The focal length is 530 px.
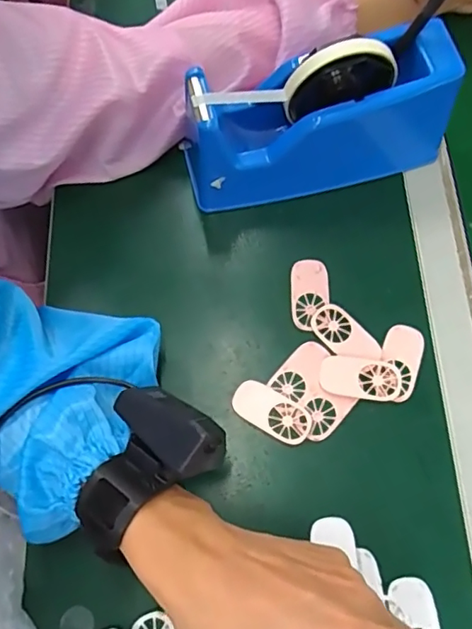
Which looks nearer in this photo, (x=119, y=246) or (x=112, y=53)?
(x=112, y=53)

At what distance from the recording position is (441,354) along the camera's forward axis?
0.396 meters

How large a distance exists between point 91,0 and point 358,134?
0.324 meters

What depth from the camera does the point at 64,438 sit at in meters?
0.301

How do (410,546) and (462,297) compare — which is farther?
(462,297)

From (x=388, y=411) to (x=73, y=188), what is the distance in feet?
1.022

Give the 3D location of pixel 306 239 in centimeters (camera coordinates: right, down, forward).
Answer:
(5.8, -6.1, 43.5)

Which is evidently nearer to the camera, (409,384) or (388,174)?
(409,384)

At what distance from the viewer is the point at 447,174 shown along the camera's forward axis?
0.457 metres

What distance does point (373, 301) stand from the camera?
1.360 feet

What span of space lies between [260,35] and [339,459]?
1.062 feet

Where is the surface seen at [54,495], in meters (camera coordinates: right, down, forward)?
(-0.101, 0.101, 0.297)

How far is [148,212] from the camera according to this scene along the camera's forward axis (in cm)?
44.6

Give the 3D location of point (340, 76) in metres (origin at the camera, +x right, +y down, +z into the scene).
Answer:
(0.075, -0.170, 0.383)

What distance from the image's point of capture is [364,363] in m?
0.390

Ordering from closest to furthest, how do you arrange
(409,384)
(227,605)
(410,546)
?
1. (227,605)
2. (410,546)
3. (409,384)

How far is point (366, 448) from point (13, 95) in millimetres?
344

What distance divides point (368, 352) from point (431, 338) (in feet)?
0.164

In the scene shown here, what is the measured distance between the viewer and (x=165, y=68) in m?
0.398

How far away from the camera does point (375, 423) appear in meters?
0.378

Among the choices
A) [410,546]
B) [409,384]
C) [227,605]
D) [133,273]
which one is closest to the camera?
[227,605]

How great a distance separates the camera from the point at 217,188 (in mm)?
412

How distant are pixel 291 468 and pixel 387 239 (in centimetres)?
19.9
